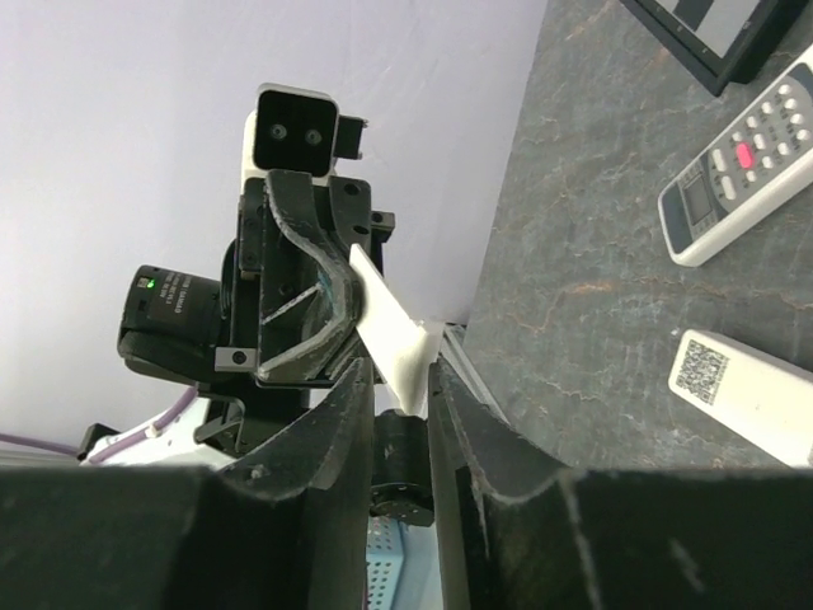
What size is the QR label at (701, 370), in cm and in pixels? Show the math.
True span ≈ 2.4 cm
Endpoints: (693, 393), (709, 348)
Span in pixels = √((709 - 693)² + (393 - 348)²) = 48 px
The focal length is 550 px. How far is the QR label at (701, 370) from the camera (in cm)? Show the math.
Distance from the camera = focal length · true span / span in pixels = 550 · 2.4 / 48 = 27.5 cm
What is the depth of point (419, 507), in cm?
45.5
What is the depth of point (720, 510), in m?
0.033
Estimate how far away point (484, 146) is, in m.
0.720
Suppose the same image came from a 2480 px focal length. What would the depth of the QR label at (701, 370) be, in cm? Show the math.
Distance from the camera = focal length · true span / span in pixels = 2480 · 2.4 / 48 = 124.0 cm
